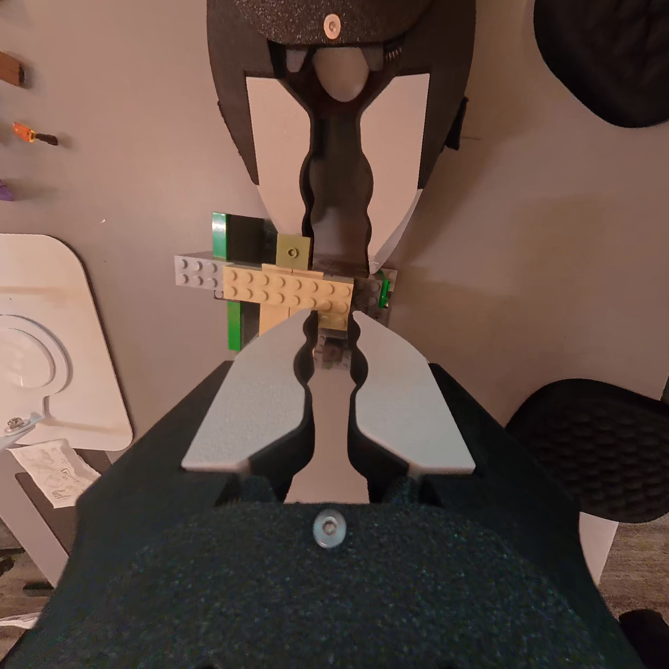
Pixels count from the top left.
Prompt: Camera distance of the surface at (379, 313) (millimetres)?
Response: 184mm.

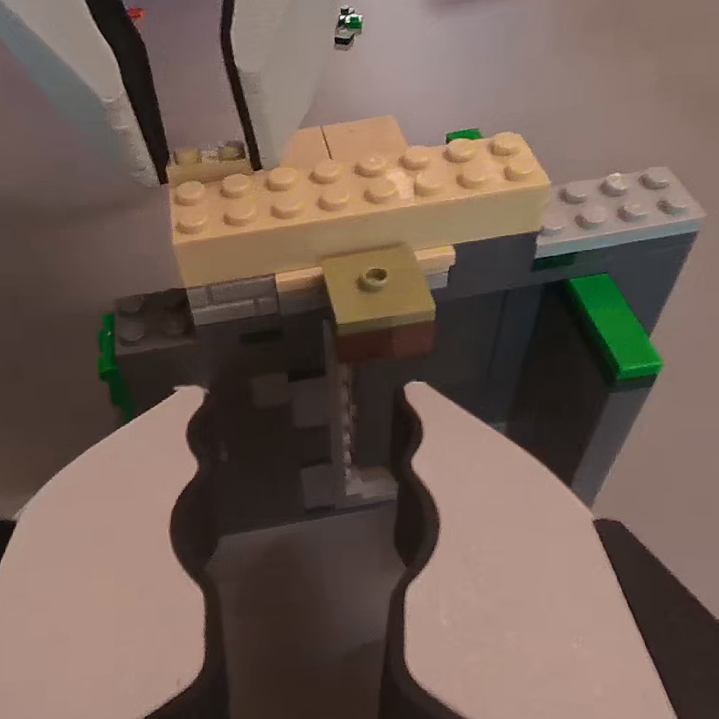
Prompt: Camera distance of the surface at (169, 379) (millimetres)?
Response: 139mm.

